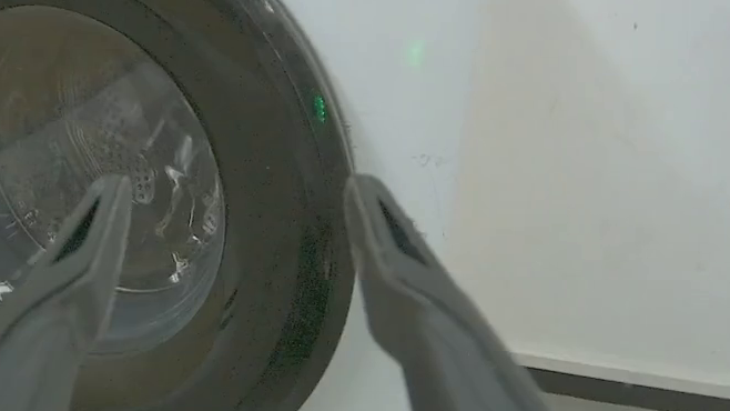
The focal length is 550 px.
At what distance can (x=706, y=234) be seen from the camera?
3.089 feet

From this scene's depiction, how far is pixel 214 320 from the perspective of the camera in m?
0.430

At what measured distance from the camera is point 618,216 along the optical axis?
0.936 m

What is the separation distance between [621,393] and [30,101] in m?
1.019

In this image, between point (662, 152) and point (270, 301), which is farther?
point (662, 152)

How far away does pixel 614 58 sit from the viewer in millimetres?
852

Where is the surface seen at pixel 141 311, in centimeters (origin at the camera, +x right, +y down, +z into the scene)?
(-19.8, 9.7, 46.8)

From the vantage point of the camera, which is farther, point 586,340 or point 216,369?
point 586,340

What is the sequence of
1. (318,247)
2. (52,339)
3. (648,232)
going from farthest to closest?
(648,232) → (318,247) → (52,339)

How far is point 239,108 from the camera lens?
0.351 m

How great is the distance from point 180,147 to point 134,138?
0.044m

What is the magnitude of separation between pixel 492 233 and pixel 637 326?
0.271 meters

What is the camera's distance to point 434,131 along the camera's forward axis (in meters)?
0.372

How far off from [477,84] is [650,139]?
9.96 inches

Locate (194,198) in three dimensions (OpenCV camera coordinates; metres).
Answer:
(-0.141, -0.005, 0.443)

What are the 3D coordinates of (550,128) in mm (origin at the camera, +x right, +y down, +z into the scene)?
(268, -117, 892)

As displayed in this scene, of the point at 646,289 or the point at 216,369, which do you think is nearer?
the point at 216,369

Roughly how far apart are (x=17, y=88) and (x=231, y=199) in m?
0.223

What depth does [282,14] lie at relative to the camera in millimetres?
334

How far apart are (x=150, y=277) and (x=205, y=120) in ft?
0.598

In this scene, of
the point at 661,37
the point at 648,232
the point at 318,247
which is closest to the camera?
the point at 318,247

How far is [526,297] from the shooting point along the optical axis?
39.13 inches

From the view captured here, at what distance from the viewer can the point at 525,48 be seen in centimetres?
85.1
